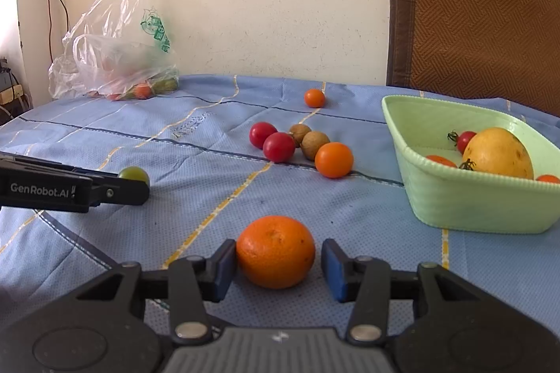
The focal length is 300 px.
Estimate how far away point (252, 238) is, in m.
0.129
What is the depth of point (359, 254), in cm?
16.8
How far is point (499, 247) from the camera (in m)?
0.159
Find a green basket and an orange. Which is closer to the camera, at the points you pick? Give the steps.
Green basket: pixel (448, 198), depth ≈ 16.0 cm
Orange: pixel (274, 248), depth ≈ 12.5 cm
Compare the depths: 12.5 < 16.0
Answer: orange
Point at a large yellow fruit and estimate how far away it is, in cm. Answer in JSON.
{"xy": [494, 151], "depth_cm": 16.5}
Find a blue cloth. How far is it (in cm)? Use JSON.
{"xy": [188, 137], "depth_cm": 33.0}
